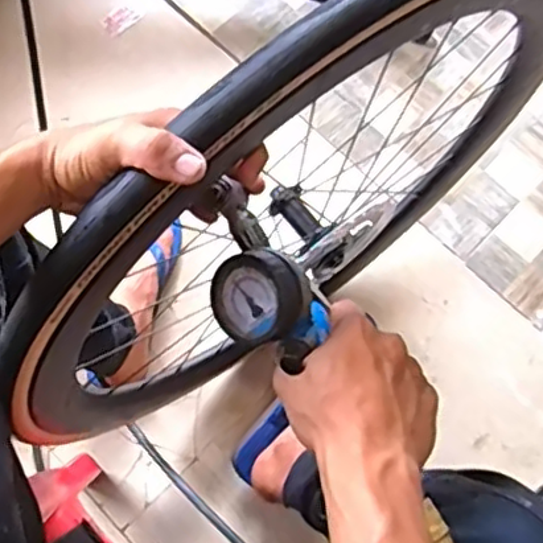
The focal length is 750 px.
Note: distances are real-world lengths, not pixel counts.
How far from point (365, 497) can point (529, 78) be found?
21.64 inches

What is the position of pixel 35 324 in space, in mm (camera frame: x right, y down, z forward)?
(-156, 35, 488)

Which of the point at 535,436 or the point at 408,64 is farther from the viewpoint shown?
the point at 408,64

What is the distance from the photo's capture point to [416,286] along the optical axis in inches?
42.73

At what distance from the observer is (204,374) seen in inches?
37.08

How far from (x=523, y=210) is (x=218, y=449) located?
568 millimetres

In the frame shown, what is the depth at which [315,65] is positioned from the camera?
17.08 inches

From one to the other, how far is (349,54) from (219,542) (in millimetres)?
721

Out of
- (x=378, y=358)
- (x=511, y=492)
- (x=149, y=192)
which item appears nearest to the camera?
(x=149, y=192)

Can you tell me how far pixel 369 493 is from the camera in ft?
1.420

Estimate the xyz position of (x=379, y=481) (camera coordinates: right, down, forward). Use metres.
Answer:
(0.061, 0.120, 0.439)

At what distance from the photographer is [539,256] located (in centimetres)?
111.3

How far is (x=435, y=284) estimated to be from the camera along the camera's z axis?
1092 mm

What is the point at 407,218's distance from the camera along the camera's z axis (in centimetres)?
99.5

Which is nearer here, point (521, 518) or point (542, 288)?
point (521, 518)

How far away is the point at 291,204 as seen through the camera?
0.746 meters

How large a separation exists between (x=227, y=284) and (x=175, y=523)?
58.4cm

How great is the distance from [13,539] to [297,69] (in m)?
0.362

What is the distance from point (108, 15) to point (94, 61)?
8.8 cm

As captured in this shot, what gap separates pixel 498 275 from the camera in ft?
3.620

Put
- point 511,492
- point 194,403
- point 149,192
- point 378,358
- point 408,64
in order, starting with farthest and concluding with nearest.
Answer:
1. point 408,64
2. point 194,403
3. point 511,492
4. point 378,358
5. point 149,192

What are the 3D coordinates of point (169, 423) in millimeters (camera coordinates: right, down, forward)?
(-137, 203, 1006)

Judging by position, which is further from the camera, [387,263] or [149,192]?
[387,263]
